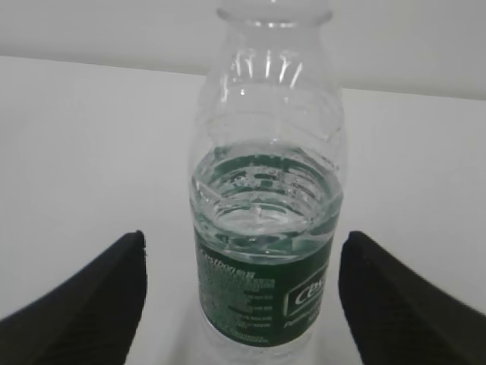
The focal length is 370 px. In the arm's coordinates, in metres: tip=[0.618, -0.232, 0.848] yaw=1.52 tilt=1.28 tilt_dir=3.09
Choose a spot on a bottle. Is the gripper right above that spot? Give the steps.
Bottle: at (267, 160)
Where the gripper would land: (239, 284)
Error right in the image ≈ 0.027 m
Error up in the image ≈ 0.165 m
Image right, in the arm's axes = (cos(yaw), sin(yaw)) = (cos(1.52), sin(1.52)) = (0.051, 0.999)
Image up, in the arm's axes = (-sin(yaw), cos(yaw)) = (-0.999, 0.051)
Move = error right × image right + error up × image up = 0.027 × (0.051, 0.999) + 0.165 × (-0.999, 0.051) = (-0.163, 0.035) m
Target = tip + move = (0.618, -0.232) + (-0.163, 0.035) = (0.455, -0.197) m
Distance to move = √((-0.163)² + 0.035²) = 0.167 m
Lined up (within 0.02 m)? 0.167 ≥ 0.02, so no
